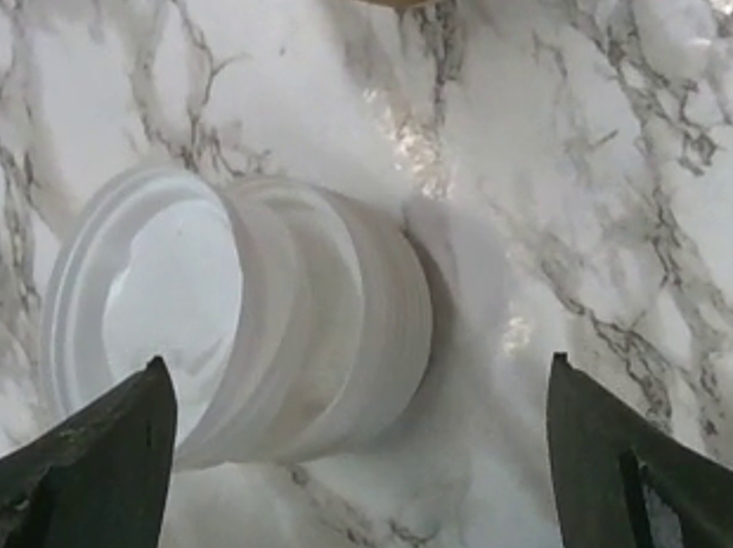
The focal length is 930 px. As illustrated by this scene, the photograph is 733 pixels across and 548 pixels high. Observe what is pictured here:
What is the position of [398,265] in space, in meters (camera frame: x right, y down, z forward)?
(0.011, -0.003, 0.302)

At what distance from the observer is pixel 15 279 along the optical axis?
0.43 m

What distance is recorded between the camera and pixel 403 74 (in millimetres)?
329

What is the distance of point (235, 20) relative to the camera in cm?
36.4

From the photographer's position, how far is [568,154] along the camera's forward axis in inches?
11.79

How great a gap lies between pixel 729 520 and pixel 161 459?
0.09 meters

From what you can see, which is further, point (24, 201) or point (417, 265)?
point (24, 201)

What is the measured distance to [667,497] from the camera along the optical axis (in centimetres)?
8.8

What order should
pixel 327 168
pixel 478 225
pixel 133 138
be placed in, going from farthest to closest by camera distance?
pixel 133 138 > pixel 327 168 > pixel 478 225

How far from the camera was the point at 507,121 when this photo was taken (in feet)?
1.01

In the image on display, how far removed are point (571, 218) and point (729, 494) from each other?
0.708 feet

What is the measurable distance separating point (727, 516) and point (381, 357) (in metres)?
0.20

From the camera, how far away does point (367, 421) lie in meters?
0.29

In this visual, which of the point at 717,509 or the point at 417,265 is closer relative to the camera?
the point at 717,509

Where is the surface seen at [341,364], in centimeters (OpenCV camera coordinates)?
(-0.7, 2.7, 27.5)

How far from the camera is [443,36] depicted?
32.1 cm

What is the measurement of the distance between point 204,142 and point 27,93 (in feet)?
0.35

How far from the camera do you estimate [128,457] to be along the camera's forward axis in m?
0.12

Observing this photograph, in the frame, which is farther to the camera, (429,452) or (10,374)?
(10,374)

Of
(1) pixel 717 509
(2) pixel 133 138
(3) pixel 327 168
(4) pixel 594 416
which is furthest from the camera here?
(2) pixel 133 138

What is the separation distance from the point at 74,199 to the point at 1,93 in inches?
2.72

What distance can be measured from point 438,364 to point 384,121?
3.49 inches

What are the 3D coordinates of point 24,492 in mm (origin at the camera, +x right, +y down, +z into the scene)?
(-34, 22, 94)
